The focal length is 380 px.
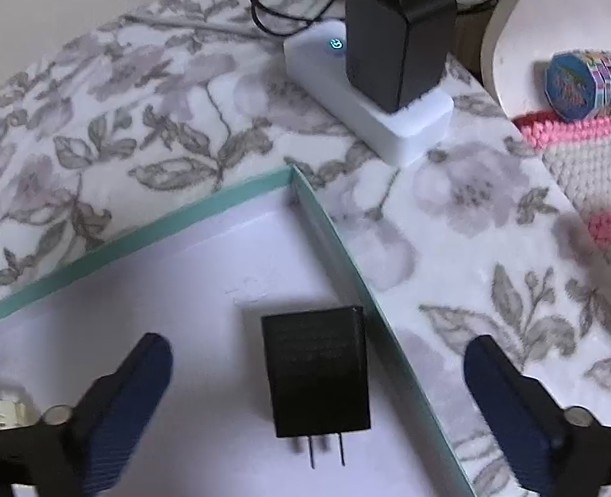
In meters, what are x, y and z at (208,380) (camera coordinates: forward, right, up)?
(0.170, -0.047, -0.064)

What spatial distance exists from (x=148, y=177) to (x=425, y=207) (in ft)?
0.557

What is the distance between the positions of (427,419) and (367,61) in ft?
0.554

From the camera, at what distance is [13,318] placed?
0.179 metres

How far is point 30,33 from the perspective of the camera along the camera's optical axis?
0.302m

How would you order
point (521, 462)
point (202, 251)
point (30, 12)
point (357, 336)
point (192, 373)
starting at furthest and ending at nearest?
point (30, 12), point (202, 251), point (192, 373), point (357, 336), point (521, 462)

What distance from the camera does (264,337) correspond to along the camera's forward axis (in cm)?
14.7

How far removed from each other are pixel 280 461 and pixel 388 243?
0.393ft

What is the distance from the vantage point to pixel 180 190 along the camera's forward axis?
0.218 m

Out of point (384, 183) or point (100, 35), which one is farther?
point (100, 35)

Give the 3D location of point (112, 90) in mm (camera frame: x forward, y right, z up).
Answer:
(267, -163, 130)

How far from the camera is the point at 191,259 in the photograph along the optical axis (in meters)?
0.196

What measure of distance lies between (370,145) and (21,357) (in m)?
0.254

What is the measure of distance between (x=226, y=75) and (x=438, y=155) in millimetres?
163

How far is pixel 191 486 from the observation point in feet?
0.488

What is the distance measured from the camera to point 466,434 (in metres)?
0.149

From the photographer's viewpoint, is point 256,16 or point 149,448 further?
point 256,16

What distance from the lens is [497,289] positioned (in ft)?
0.575

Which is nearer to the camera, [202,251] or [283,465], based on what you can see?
[283,465]

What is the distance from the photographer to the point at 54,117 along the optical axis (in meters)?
0.265

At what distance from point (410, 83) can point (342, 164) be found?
64 millimetres

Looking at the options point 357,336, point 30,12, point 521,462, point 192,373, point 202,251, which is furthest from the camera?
point 30,12

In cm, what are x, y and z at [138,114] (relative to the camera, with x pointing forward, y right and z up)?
(24.9, -12.5, 9.8)
